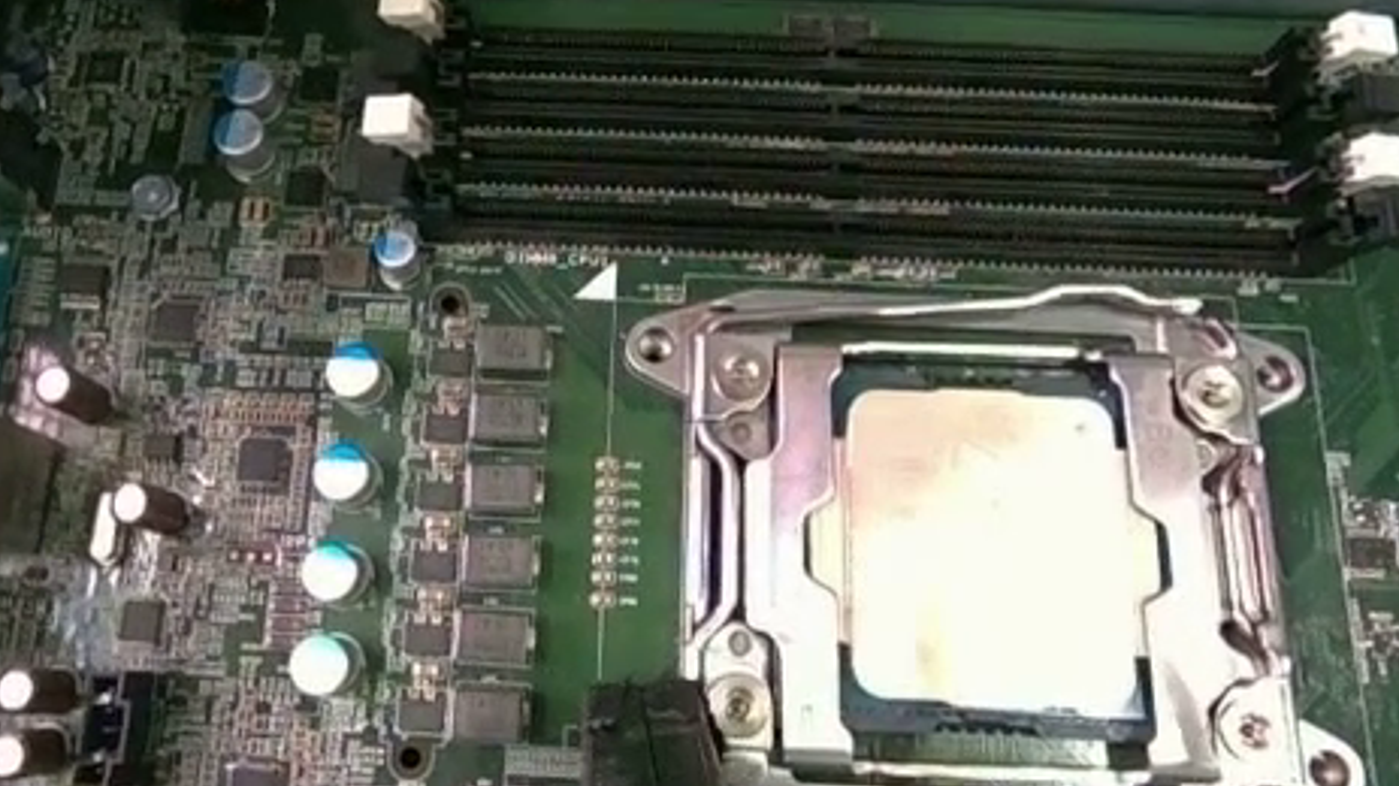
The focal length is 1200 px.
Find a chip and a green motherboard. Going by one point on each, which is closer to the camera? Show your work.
Chip: at (494, 636), depth ≈ 16.4 cm
Green motherboard: at (210, 312), depth ≈ 18.8 cm
Compare the depths: 16.4 < 18.8
Closer to the camera: chip
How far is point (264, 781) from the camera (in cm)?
16.5
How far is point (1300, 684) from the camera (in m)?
0.167
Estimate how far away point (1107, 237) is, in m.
0.186
